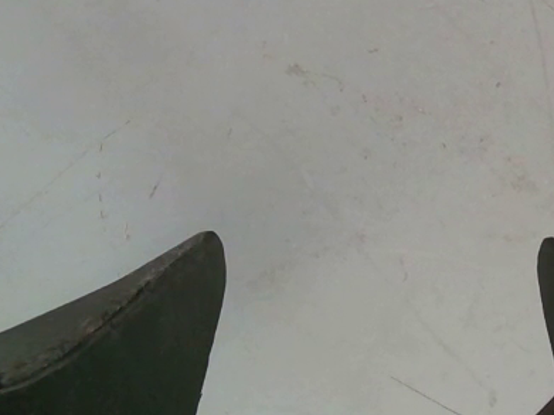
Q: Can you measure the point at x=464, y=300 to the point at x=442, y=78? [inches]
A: ~6.0 inches
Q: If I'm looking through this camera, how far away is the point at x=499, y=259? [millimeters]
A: ~369 millimeters
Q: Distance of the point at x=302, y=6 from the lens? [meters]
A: ~0.434 meters
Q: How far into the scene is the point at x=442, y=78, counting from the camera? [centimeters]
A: ~40.6 centimeters
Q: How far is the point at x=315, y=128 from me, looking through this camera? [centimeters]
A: ~40.7 centimeters
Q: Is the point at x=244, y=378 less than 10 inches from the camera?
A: no
